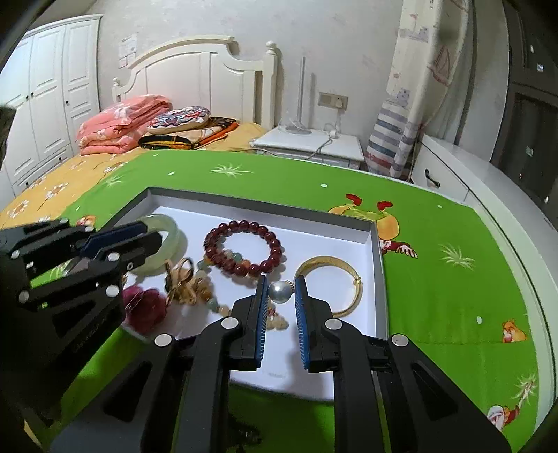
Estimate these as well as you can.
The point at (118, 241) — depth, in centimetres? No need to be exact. around 12 centimetres
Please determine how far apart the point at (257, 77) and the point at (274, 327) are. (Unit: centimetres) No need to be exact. around 136 centimetres
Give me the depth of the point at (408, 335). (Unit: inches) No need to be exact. around 6 inches
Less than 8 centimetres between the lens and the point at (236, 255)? no
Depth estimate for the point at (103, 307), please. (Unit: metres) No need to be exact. around 0.06 metres
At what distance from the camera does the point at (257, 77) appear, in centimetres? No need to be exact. around 106 centimetres
